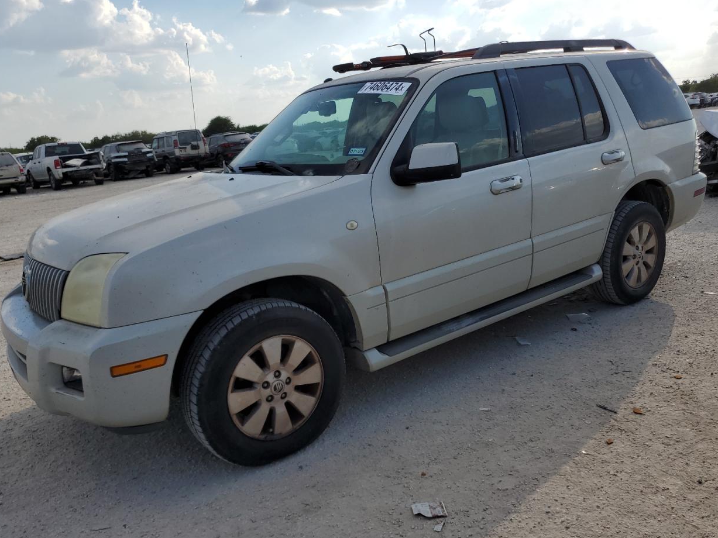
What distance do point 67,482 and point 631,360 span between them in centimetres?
331

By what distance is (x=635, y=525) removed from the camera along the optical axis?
256 centimetres

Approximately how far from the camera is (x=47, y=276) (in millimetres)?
3161

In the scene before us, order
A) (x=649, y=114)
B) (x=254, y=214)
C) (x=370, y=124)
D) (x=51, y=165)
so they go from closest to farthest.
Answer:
(x=254, y=214)
(x=370, y=124)
(x=649, y=114)
(x=51, y=165)

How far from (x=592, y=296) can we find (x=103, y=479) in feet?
12.7

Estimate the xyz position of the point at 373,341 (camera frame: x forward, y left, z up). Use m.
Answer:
(3.53, -0.08, -0.39)

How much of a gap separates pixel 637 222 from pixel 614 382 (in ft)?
5.01

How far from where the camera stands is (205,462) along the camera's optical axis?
10.9 ft

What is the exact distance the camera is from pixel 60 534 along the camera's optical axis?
9.22ft

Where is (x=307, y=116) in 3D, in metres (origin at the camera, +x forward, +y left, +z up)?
(4.19, 0.33, 0.97)

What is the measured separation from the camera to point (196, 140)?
1069 inches

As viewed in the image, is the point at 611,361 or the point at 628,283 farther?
the point at 628,283

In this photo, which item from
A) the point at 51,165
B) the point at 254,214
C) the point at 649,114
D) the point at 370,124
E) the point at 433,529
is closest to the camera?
the point at 433,529

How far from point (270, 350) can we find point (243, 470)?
0.64m

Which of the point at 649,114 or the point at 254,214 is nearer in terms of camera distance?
the point at 254,214

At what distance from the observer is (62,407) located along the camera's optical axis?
2961 mm

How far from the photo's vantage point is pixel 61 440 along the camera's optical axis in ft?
11.9

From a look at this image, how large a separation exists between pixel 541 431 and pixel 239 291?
167cm

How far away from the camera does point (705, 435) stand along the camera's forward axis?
3194 mm

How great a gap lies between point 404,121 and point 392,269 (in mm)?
828

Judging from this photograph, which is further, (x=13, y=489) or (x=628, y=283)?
(x=628, y=283)

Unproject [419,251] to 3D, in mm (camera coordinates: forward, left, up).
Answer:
(3583, -329, 97)

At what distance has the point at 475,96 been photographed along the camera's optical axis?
3992 millimetres
